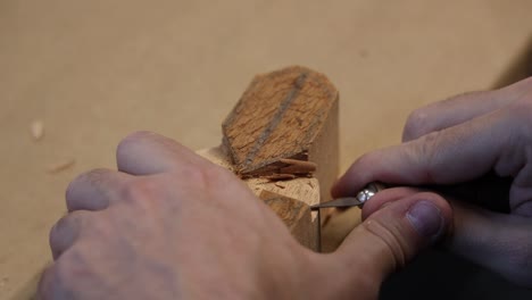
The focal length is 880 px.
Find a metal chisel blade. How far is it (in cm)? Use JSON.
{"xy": [339, 202], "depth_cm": 35.4}
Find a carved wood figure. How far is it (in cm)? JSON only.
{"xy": [284, 146], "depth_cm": 35.6}
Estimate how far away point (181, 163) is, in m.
0.320
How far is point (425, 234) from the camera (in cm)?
32.8
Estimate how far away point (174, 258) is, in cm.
29.0
